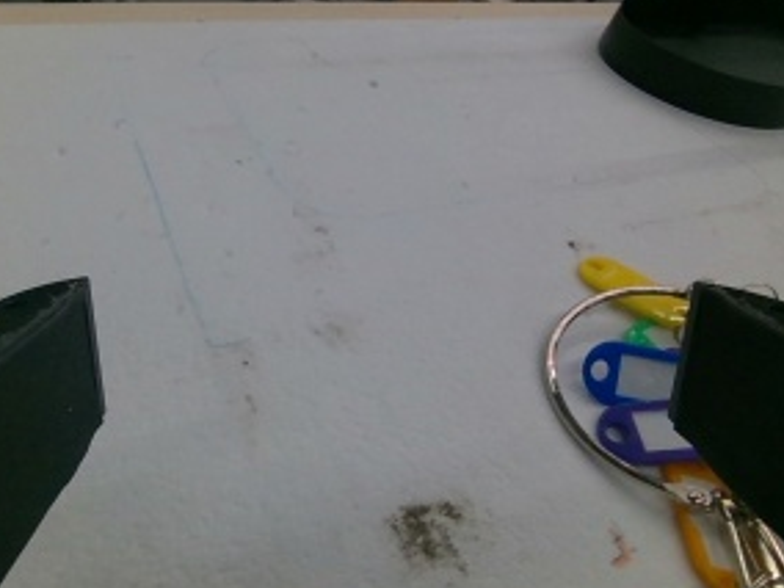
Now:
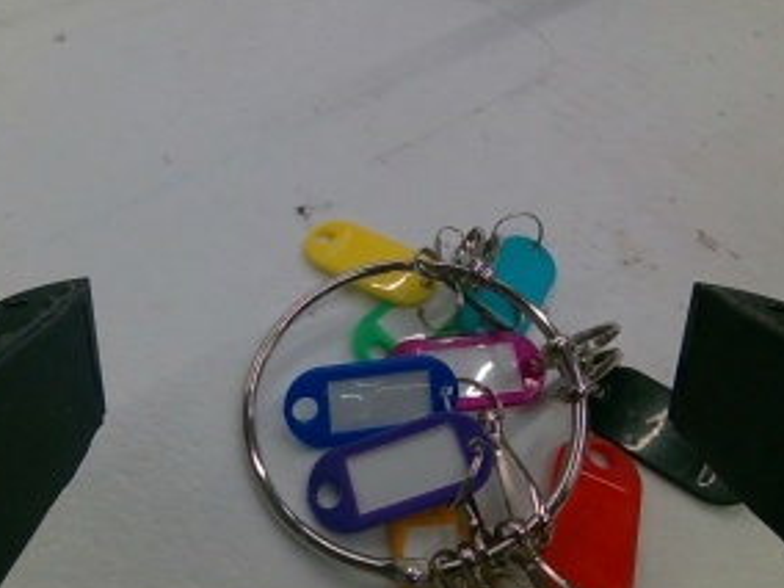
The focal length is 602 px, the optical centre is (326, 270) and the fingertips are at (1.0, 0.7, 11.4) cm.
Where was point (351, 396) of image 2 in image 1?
[637, 370]
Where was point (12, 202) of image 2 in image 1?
[353, 182]
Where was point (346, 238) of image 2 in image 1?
[612, 270]
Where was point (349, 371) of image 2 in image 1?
[638, 350]
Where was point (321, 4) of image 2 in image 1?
[571, 108]
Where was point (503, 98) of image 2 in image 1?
[727, 208]
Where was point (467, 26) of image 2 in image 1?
[693, 151]
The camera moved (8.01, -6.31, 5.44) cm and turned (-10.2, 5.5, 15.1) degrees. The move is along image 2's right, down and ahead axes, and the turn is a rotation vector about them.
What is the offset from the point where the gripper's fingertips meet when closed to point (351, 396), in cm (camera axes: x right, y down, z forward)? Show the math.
Match in image 1: (637, 370)
Lens distortion: small
With the camera's turn undone = (637, 370) rotated by (10.2, -5.5, -15.1) degrees = (568, 188)
Parallax in x = 568 - 351 = 217 px
Pixels from centre = 568 - 326 = 242 px
Depth = (focal length × move right - pixels from centre × move ahead) / parallax = (602 × 8.01 - 242 × 5.44) / 217 = (4822.02 - 1316.48) / 217 = 3505.54 / 217 = 16.2 cm
Right of the camera = (x - centre x) × depth / focal length = (351 - 326) × 16.2 / 602 = 0.7 cm
Down from the camera = (y - centre y) × depth / focal length = (396 - 270) × 16.2 / 602 = 3.4 cm
From the fingertips = (right, down, depth) - fingertips = (0.7, 3.4, 16.2) - (1.0, 0.7, 11.4) = (-0.3, 2.7, 4.8) cm
Between the fingers? no
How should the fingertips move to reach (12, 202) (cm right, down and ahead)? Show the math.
Match in image 1: (353, 182)
Lens distortion: small
With the camera's turn undone = (353, 182) rotated by (10.2, -5.5, -15.1) degrees = (256, 73)
Parallax in x = 256 - 12 = 244 px
Pixels from centre = 256 - 326 = -70 px
Depth = (focal length × move right - pixels from centre × move ahead) / parallax = (602 × 8.01 - (-70) × 5.44) / 244 = (4822.02 - (-380.8)) / 244 = 5202.82 / 244 = 21.3 cm
Right of the camera = (x - centre x) × depth / focal length = (12 - 326) × 21.3 / 602 = -11.1 cm
Down from the camera = (y - centre y) × depth / focal length = (202 - 270) × 21.3 / 602 = -2.4 cm
From the fingertips = (right, down, depth) - fingertips = (-11.1, -2.4, 21.3) - (1.0, 0.7, 11.4) = (-12.1, -3.1, 9.9) cm
Between the fingers? no
